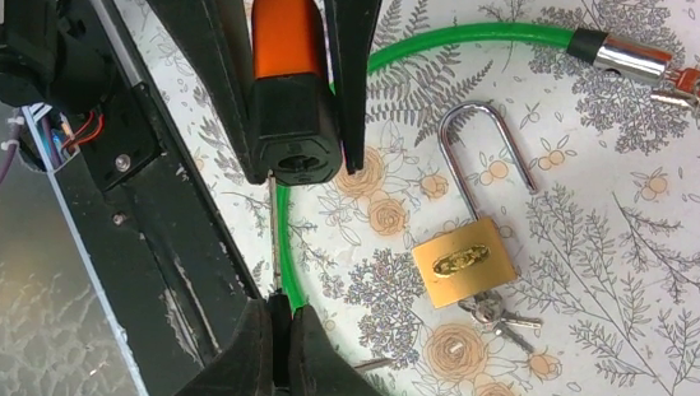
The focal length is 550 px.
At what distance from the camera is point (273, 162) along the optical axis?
14.2 centimetres

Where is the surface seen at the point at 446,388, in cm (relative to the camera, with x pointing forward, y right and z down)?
(37.6, 6.5, 13.1)

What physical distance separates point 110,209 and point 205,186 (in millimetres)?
96

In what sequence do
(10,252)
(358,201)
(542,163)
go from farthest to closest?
(10,252) → (358,201) → (542,163)

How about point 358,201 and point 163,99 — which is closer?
point 358,201

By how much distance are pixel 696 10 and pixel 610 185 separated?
119mm

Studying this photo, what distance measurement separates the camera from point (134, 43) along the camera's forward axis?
0.500m

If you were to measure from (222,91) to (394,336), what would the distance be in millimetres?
287

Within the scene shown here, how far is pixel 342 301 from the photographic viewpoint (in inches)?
15.92

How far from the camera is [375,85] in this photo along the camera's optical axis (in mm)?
426

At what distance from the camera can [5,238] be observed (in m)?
0.499

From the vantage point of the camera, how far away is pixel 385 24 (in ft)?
1.421

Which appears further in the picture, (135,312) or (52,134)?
(52,134)

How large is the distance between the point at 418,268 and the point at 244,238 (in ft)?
0.466

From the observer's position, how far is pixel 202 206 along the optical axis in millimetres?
448

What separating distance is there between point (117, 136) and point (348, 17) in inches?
15.65

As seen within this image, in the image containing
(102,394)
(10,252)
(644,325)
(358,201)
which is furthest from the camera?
(10,252)

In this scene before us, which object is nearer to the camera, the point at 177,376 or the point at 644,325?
the point at 644,325

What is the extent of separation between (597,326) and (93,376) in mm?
395

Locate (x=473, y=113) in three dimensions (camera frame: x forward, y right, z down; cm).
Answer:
(40.4, 8.5, -5.8)

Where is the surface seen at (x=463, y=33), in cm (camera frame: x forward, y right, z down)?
(40.6, 7.7, -11.4)

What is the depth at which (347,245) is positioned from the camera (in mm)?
411

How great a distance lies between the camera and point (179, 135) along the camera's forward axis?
1.547ft
